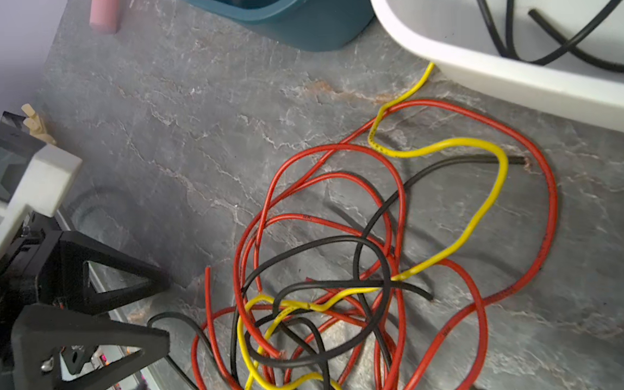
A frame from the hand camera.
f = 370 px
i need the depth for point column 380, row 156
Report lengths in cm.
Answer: Depth: 20.8 cm.
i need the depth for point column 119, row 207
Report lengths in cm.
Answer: Depth: 35.2 cm.
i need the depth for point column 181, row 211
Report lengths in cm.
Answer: Depth: 30.2 cm.
